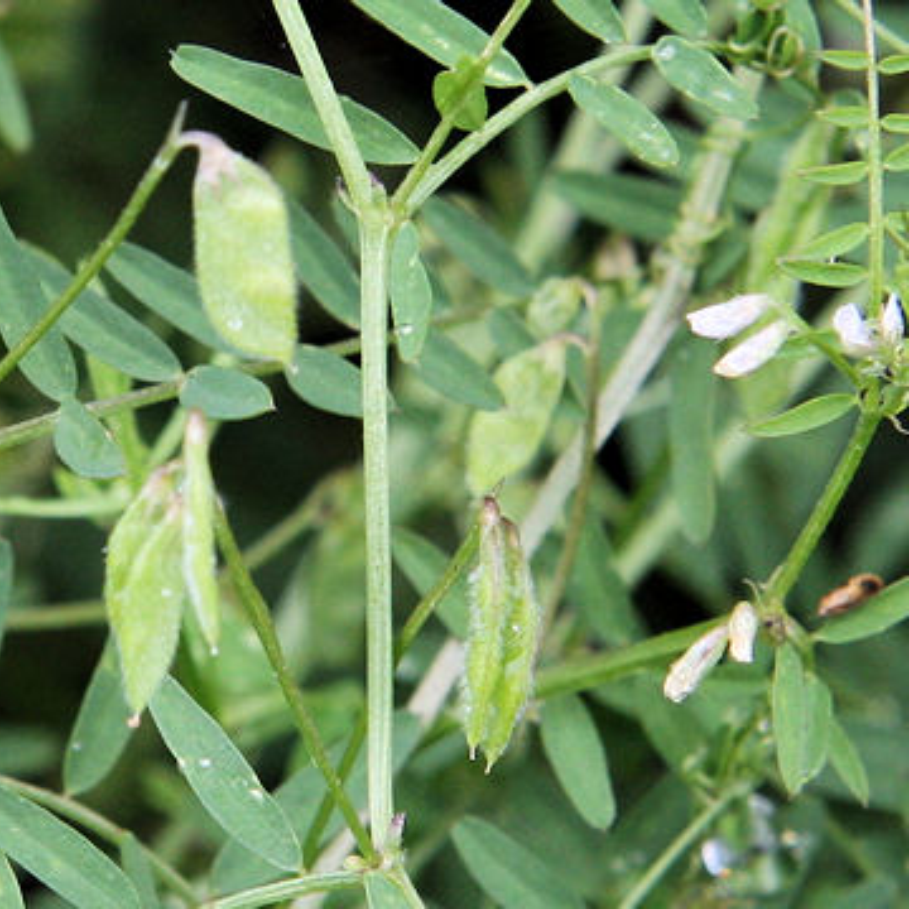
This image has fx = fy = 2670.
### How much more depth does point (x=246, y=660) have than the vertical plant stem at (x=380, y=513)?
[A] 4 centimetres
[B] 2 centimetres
A

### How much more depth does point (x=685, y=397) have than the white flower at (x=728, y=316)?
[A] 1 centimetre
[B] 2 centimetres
B

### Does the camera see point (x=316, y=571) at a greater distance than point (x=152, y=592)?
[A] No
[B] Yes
B

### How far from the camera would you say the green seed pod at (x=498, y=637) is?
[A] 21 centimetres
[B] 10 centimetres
B

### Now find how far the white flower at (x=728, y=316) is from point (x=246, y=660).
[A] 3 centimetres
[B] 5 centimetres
B

